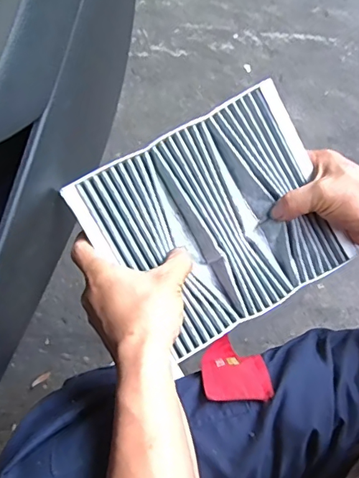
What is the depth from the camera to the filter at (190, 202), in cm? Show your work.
Edges: (98, 251), (303, 142)
Actual size parallel to the image plane ≈ 23.7 cm
Size in pixels = √((303 - 98)² + (251 - 142)²) = 232 px
Focal length ≈ 480 px
Distance from the camera = focal length × actual size / size in pixels = 480 × 23.7 / 232 = 49.0 cm
